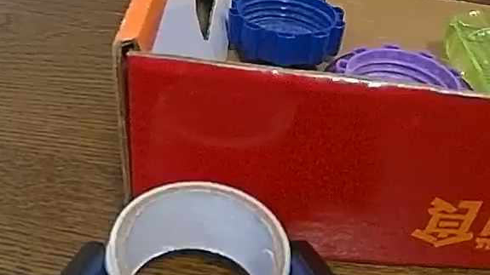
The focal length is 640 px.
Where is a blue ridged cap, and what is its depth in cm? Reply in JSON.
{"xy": [286, 26], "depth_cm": 28.5}
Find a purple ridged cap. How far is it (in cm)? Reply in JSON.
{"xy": [400, 60], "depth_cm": 26.1}
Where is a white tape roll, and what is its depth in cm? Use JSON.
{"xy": [215, 218], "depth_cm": 16.7}
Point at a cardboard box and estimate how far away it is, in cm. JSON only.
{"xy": [381, 172], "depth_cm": 17.0}
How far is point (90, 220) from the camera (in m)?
0.211
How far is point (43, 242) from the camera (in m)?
0.202
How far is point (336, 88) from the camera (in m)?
0.155
